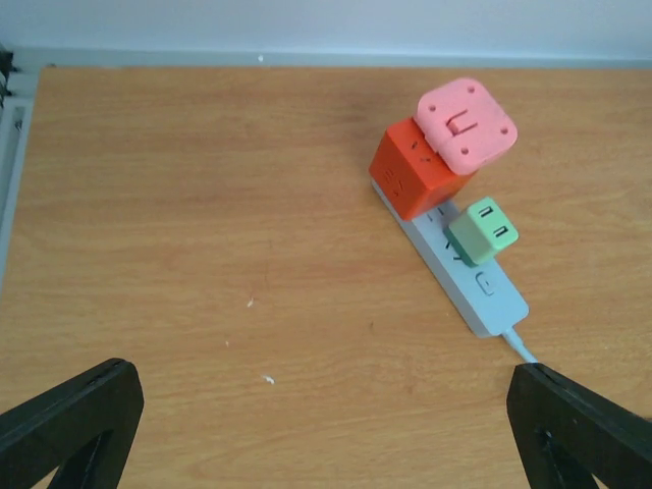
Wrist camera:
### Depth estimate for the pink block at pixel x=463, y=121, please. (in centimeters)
I'd estimate 28.1 centimeters.

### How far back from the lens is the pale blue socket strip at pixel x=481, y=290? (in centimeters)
Approximately 32.1 centimeters.

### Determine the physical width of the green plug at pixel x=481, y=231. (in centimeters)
About 4.8 centimeters, judging by the image.

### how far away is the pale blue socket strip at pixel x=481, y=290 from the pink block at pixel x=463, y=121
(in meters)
Estimated: 0.134 meters.

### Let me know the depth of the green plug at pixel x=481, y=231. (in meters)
The camera is 0.290 meters from the green plug at pixel x=481, y=231.

